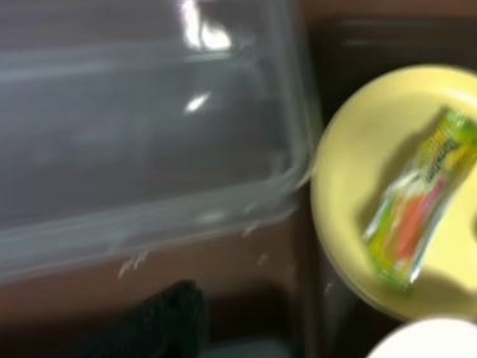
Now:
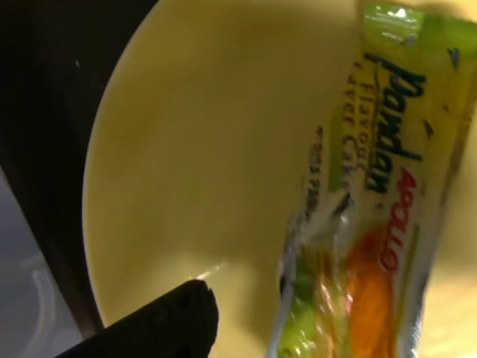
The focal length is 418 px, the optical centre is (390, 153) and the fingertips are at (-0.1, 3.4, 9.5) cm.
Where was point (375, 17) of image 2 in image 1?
[448, 115]
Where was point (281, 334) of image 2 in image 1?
[376, 220]
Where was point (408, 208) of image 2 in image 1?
[437, 193]
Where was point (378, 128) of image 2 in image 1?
[437, 158]
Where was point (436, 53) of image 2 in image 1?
[467, 136]
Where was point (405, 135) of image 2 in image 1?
[445, 163]
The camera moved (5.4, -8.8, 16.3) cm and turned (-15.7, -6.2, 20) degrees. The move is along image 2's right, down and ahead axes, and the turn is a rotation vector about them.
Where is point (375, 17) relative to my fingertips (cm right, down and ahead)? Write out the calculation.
Match in image 1: (448, 115)
Lens distortion: small
With the camera's turn undone = (448, 115) rotated by (15.7, 6.2, -20) degrees = (461, -35)
Shift in x = 461 − 375 = 86 px
Pixels from centre = 461 − 390 = 71 px
Depth = (focal length × move right − pixels from centre × move ahead) ÷ shift = (418 × 5.4 − 71 × 16.3) ÷ 86 = (2257.2 − 1157.3) ÷ 86 = 1099.9 ÷ 86 = 12.8 cm
Right of the camera = (x − centre x) × depth ÷ focal length = (375 − 390) × 12.8 ÷ 418 = -0.5 cm
Down from the camera = (y − centre y) × depth ÷ focal length = (17 − 153) × 12.8 ÷ 418 = -4.2 cm
From the fingertips = (right, down, depth) − fingertips = (-0.5, -4.2, 12.8) − (-0.1, 3.4, 9.5) = (-0.4, -7.6, 3.3) cm
If I closed now, would that point be between the fingertips? no
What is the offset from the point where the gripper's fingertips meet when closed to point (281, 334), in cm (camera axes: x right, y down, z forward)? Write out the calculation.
Match in image 1: (376, 220)
Lens distortion: small
With the camera's turn undone = (376, 220) rotated by (15.7, 6.2, -20) degrees = (424, 100)
Shift in y = 100 − 334 = -234 px
Pixels from centre = 100 − 153 = -53 px
Depth = (focal length × move down − pixels from centre × move ahead) ÷ shift = (418 × (-8.8) − (-53) × 16.3) ÷ (-234) = (-3678.4 − (-863.9)) ÷ (-234) = -2814.5 ÷ (-234) = 12.0 cm
Right of the camera = (x − centre x) × depth ÷ focal length = (281 − 390) × 12.0 ÷ 418 = -3.1 cm
Down from the camera = (y − centre y) × depth ÷ focal length = (334 − 153) × 12.0 ÷ 418 = 5.2 cm
From the fingertips = (right, down, depth) − fingertips = (-3.1, 5.2, 12.0) − (-0.1, 3.4, 9.5) = (-3.0, 1.8, 2.5) cm
If I closed now, would that point be between the fingertips? no
